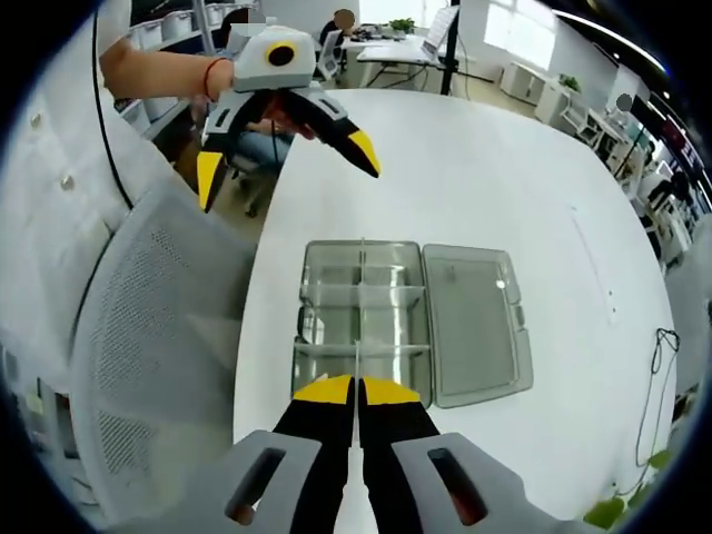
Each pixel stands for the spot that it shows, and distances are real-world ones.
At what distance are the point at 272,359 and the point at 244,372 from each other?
3.6 cm

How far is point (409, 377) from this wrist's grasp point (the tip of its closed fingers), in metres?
0.104

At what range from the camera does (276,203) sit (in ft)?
1.067

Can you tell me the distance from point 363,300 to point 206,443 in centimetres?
24.8

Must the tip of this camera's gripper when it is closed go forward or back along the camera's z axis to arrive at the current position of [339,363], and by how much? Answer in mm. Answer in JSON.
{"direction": "forward", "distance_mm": 94}

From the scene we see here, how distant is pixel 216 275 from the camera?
0.243 m

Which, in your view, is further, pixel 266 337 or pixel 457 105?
pixel 457 105

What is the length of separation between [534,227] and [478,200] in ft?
0.354

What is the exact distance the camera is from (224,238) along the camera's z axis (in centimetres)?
25.0

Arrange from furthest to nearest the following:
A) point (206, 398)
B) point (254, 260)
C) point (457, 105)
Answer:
point (457, 105) → point (254, 260) → point (206, 398)

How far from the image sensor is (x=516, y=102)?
8.121 feet

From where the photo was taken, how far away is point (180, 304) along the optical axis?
0.199 meters

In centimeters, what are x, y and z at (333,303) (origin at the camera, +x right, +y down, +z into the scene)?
(-2.5, 3.2, 24.3)

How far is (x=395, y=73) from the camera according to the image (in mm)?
2363

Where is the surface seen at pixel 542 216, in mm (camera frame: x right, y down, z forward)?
(325, -98, 311)

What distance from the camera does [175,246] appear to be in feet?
0.632

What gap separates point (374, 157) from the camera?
0.196m

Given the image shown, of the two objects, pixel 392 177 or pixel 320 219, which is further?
pixel 392 177

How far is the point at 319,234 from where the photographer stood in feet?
0.966

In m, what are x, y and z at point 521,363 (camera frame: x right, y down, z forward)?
(0.168, 0.093, 0.185)

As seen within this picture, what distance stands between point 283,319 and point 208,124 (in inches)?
8.21

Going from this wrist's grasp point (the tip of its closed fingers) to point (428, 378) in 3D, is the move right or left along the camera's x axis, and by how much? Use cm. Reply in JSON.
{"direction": "right", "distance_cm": 5.6}

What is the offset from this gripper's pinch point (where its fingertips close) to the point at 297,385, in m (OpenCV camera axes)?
(-0.054, 0.033, 0.051)

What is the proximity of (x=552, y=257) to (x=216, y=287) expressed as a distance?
470 millimetres

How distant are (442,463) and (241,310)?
0.280 meters

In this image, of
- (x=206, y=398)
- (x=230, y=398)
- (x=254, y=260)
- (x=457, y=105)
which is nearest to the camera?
(x=206, y=398)

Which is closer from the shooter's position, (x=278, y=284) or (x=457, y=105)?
(x=278, y=284)
